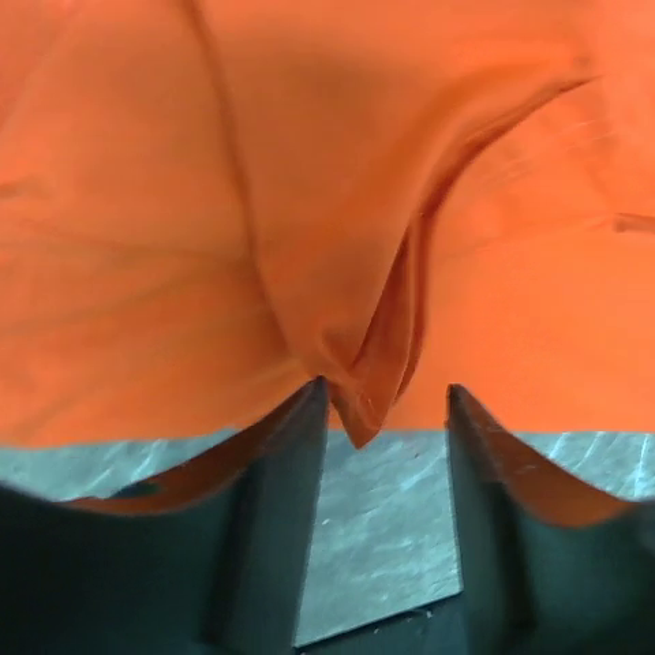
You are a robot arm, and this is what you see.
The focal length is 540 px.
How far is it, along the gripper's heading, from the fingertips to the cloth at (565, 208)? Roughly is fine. about 8 centimeters
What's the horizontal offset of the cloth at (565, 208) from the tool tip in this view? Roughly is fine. 6 centimeters to the right
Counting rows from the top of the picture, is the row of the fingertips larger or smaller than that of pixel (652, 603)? smaller
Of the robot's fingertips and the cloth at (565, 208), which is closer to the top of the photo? the cloth at (565, 208)
